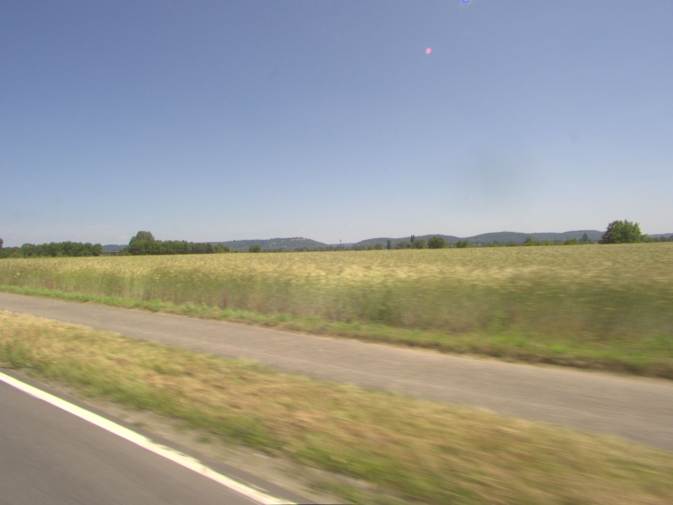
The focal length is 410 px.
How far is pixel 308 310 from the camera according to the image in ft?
37.0

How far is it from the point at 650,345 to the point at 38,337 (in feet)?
34.2

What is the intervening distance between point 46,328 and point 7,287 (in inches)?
632

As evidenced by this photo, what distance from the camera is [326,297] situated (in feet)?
36.7

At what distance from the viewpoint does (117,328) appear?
880 cm

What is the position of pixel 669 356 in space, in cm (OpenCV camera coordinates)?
(463, 139, 603)

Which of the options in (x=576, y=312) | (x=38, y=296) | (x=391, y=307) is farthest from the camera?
(x=38, y=296)

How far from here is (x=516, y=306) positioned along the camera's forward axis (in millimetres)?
8626

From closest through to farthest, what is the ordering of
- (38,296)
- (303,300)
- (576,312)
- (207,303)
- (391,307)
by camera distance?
(576,312) < (391,307) < (303,300) < (207,303) < (38,296)

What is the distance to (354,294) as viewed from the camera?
11012mm

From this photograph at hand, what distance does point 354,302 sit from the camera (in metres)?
10.8

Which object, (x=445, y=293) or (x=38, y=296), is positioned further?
(x=38, y=296)

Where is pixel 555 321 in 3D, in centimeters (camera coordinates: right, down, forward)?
(430, 130, 838)

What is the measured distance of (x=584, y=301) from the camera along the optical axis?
7917mm

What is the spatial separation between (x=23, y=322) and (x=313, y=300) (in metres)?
6.98

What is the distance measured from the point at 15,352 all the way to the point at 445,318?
26.1 ft

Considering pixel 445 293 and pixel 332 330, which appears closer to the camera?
pixel 332 330

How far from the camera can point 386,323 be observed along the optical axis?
32.3 ft

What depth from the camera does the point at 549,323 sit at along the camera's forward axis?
811cm

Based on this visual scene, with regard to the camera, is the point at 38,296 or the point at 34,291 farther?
the point at 34,291

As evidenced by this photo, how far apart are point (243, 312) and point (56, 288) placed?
44.7ft

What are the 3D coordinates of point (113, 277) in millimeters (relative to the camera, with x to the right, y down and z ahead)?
(-9630, 1029, 17278)

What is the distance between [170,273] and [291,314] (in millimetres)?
7198
